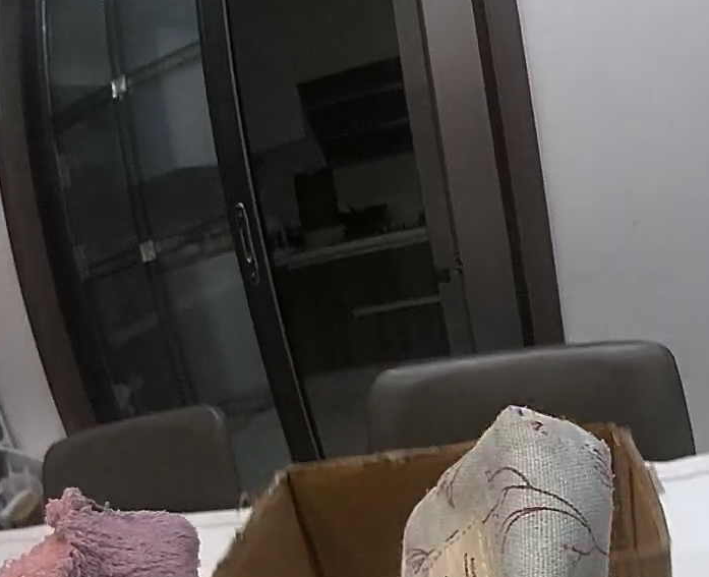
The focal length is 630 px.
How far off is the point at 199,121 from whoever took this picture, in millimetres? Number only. 1667
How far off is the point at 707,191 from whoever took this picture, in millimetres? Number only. 1210
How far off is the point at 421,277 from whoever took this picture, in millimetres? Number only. 3471
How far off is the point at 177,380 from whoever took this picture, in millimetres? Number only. 1875
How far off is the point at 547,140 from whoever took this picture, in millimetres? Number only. 1307
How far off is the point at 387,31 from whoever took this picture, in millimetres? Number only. 3395
